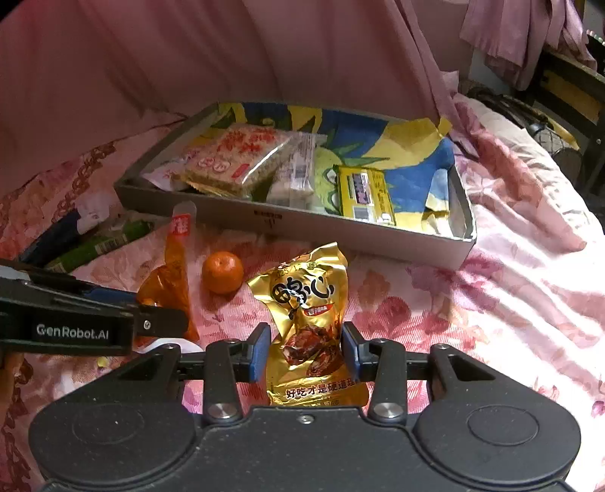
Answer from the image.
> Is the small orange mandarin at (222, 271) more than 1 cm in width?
Yep.
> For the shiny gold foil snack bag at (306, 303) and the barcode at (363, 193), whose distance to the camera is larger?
The barcode.
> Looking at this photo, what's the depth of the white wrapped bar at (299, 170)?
25.3 cm.
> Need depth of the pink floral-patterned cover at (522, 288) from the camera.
22.6 cm.
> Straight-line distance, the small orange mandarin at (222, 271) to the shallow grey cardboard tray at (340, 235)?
9.5 cm.
